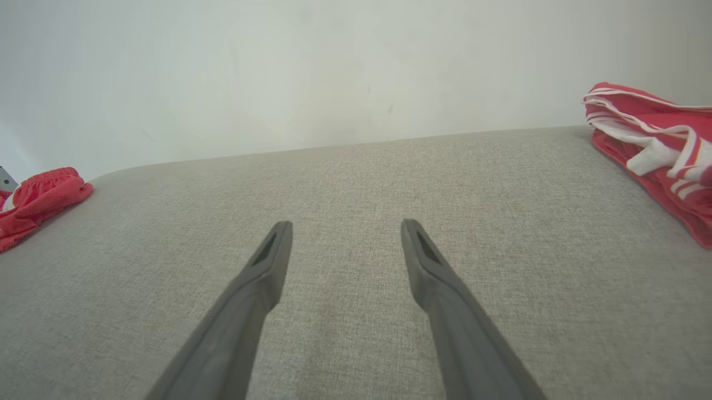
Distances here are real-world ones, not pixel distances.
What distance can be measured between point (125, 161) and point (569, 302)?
92.0cm

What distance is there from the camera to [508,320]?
0.399ft

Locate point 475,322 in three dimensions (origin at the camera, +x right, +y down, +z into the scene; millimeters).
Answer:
(29, 25, 66)

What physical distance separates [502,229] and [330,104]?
1.353 ft

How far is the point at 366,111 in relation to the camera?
0.483 meters

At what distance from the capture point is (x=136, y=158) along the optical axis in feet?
2.222

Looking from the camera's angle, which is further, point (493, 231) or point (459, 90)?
point (459, 90)

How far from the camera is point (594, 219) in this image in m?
0.161

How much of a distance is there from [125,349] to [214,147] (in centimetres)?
54.2

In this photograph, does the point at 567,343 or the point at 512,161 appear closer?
the point at 567,343

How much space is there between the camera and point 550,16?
35.2 centimetres

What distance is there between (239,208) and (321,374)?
174mm

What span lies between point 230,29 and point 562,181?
54.2 cm

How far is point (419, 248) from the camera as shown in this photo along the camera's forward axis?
91 mm

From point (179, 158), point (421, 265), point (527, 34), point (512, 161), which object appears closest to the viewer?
point (421, 265)

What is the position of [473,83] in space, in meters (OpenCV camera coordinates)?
(0.181, -0.212, 0.420)

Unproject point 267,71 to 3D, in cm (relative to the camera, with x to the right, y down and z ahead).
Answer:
(-16.0, -26.6, 48.3)

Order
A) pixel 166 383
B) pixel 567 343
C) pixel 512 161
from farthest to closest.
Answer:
pixel 512 161 → pixel 567 343 → pixel 166 383

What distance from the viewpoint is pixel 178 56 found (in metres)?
0.505

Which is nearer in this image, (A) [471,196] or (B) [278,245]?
(B) [278,245]

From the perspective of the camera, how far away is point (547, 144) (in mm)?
254

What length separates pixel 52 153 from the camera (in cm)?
74.5

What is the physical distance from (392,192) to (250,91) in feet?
1.413
